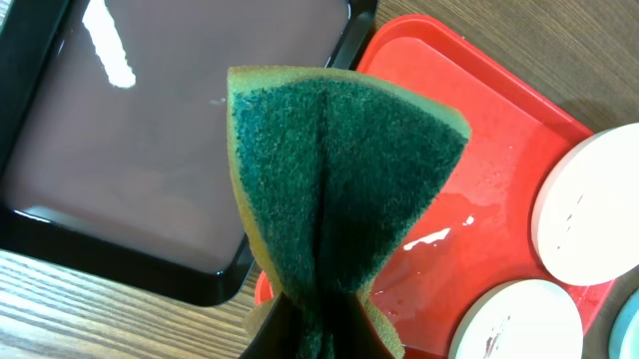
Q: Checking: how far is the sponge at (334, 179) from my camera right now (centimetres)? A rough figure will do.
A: 8 centimetres
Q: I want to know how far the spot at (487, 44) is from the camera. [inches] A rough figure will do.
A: 12 inches
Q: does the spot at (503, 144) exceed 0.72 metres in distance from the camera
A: no
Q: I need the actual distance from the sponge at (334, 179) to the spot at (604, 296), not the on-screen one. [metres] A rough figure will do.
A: 0.50 metres
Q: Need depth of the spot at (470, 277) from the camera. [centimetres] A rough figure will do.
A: 35 centimetres
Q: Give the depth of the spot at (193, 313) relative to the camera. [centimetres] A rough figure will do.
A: 28 centimetres
